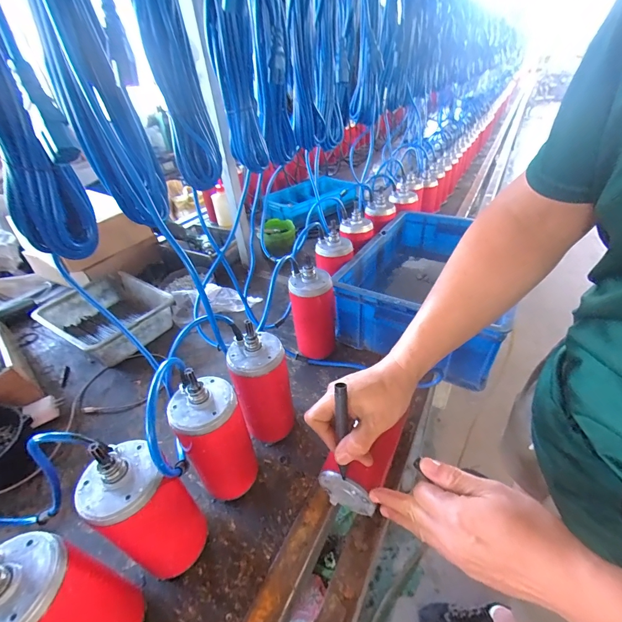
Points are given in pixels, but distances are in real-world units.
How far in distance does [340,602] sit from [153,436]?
27.0cm

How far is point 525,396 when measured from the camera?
1.758ft

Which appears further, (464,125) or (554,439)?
(464,125)

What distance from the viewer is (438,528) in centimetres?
29.2

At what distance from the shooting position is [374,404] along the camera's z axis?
34.6 cm

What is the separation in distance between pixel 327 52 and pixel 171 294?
60.7 centimetres

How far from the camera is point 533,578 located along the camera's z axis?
0.793 ft

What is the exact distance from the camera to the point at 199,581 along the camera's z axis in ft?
1.20

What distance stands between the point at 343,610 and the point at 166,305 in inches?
23.93

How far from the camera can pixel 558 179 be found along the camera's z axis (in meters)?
0.30

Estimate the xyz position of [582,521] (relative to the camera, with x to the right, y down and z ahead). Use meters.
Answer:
(0.299, 0.231, 0.346)

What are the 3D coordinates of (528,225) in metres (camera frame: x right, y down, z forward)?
(0.233, -0.091, 0.337)

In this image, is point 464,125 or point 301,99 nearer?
point 301,99

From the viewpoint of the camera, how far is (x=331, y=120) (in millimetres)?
713

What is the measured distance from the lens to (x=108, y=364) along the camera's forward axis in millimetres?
640

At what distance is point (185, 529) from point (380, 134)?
3.899ft

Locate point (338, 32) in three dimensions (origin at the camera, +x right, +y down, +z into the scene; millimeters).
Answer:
(56, -571, 646)

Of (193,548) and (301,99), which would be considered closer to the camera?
(193,548)

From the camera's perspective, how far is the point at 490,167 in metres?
1.45

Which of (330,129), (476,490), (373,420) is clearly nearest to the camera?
(476,490)

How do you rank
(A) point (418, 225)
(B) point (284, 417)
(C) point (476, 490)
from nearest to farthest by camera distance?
(C) point (476, 490)
(B) point (284, 417)
(A) point (418, 225)

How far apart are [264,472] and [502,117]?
2746 mm

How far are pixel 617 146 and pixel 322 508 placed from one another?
1.546 feet
